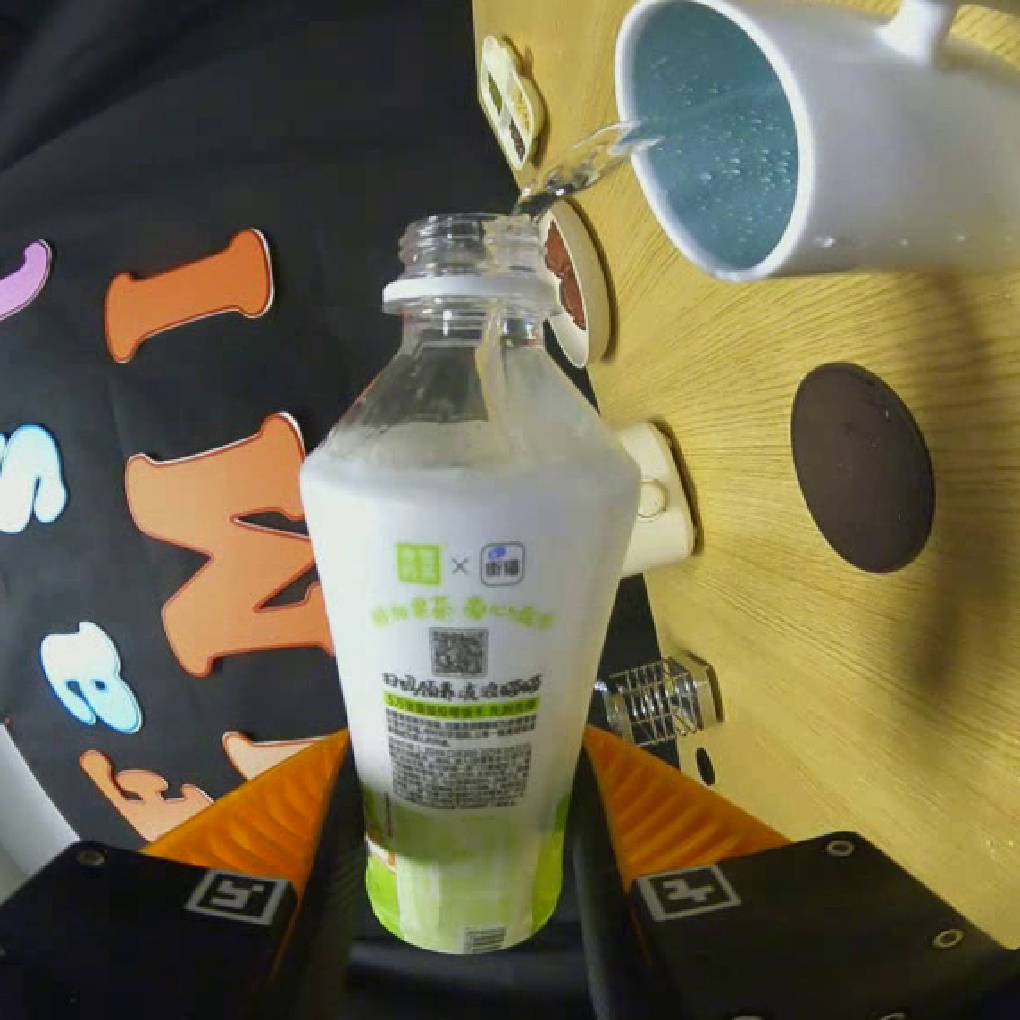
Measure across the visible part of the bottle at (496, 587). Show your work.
Real size ≈ 5.0 cm
Edges: (313, 551), (609, 610)
Apparent size = √((609 − 313)² + (610 − 551)²) = 302 px
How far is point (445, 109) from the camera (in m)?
0.707
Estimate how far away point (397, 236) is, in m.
0.714
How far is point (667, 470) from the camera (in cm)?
42.2
